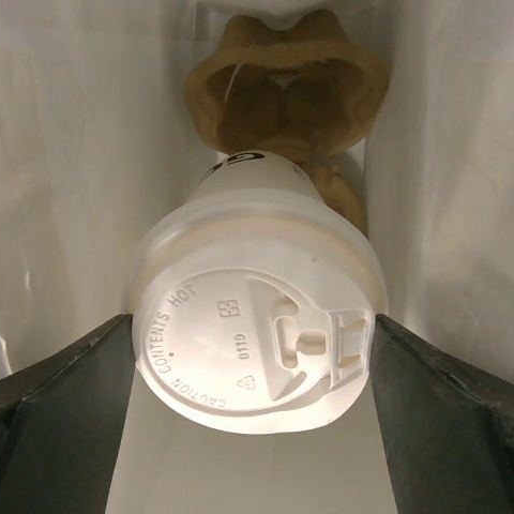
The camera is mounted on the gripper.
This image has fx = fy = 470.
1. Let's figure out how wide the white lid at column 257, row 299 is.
70 millimetres.
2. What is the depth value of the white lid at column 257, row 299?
125 millimetres.
